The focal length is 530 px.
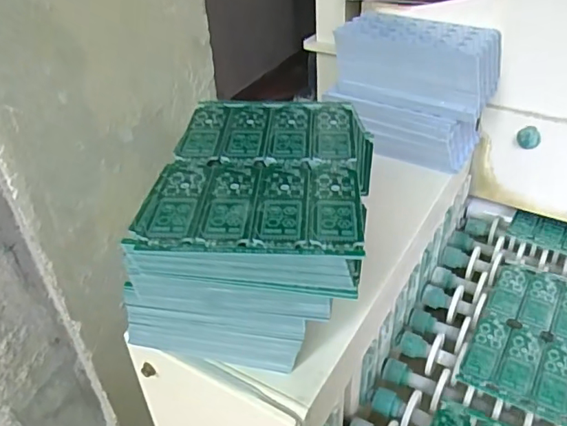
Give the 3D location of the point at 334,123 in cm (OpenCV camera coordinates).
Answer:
(3.6, -6.4, 37.4)

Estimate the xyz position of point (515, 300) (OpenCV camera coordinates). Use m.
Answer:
(0.232, 0.087, 0.519)

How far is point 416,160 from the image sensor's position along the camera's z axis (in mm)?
544

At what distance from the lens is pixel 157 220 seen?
0.290m

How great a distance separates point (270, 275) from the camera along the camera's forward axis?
0.281 m

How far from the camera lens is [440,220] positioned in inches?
21.75

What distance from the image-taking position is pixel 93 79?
1.942ft

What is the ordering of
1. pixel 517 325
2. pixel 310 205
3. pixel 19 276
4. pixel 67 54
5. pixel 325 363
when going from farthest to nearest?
pixel 19 276 → pixel 67 54 → pixel 517 325 → pixel 325 363 → pixel 310 205

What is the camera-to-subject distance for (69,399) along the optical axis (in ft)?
2.436

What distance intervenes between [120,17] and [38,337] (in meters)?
0.400

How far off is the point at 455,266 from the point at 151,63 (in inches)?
17.48

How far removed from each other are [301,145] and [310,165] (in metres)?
0.028

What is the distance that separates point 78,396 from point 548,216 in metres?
0.671

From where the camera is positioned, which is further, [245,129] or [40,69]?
[40,69]

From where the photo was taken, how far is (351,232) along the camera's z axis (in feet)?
0.909

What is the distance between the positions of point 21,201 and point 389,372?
410 mm

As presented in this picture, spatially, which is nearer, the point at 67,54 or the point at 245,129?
the point at 245,129

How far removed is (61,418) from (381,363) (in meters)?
0.498

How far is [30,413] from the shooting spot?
27.10 inches

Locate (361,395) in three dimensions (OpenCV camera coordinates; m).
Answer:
(0.068, 0.158, 0.456)

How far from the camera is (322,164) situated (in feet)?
1.088

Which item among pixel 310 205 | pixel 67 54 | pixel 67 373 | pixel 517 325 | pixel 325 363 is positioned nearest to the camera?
pixel 310 205

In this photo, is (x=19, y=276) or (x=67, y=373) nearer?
(x=19, y=276)
